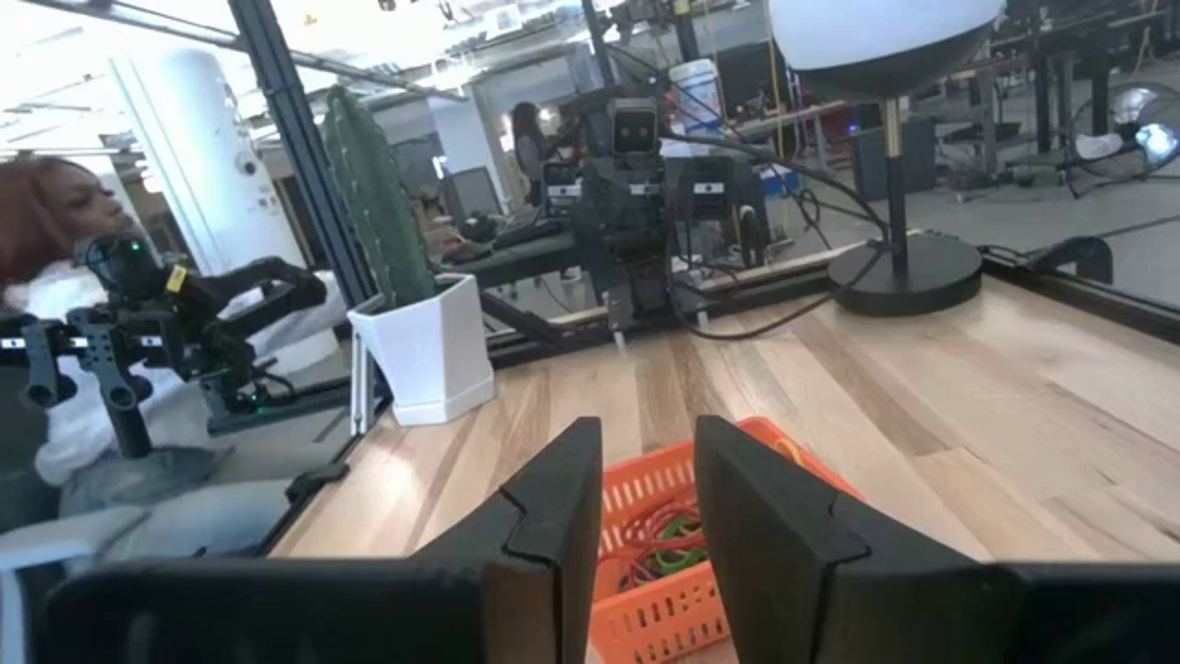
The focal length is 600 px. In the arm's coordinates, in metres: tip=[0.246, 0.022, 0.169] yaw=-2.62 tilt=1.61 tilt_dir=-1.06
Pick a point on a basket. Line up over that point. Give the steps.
Basket: pixel (649, 556)
Where the gripper would land: below the picture
Gap right in the picture ~ -0.017 m
Gap up in the picture ~ 0.203 m
Picture right, in the arm's axes = (cos(yaw), sin(yaw)) = (cos(-2.62), sin(-2.62)) = (-0.867, -0.498)
Picture up, in the arm's axes = (-sin(yaw), cos(yaw)) = (0.498, -0.867)
Move = gap right * picture right + gap up * picture up = -0.017 * (-0.867, -0.498) + 0.203 * (0.498, -0.867) = (0.116, -0.168) m
New position = tip + move = (0.246, 0.022) + (0.116, -0.168) = (0.362, -0.146) m
Length of the move = sqrt(0.116**2 + (-0.168)**2) = 0.204 m
Lined up before moving (within 0.02 m)? 0.204 >= 0.02, so no
